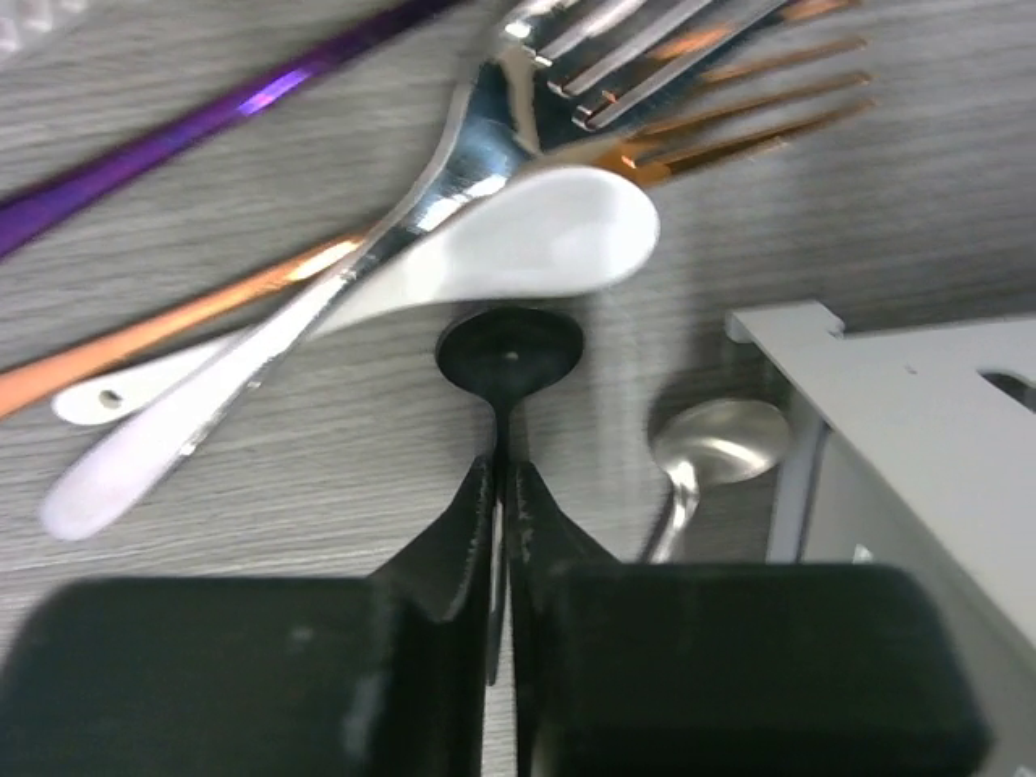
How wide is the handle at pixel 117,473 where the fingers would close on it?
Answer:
12 mm
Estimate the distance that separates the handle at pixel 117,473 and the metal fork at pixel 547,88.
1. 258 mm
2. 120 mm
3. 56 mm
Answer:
2
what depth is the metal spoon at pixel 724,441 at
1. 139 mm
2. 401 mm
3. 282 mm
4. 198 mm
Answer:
1
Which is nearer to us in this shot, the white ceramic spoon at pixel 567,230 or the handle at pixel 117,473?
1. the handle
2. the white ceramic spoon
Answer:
2
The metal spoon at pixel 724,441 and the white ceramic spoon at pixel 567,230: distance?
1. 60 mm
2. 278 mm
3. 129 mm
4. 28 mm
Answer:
1
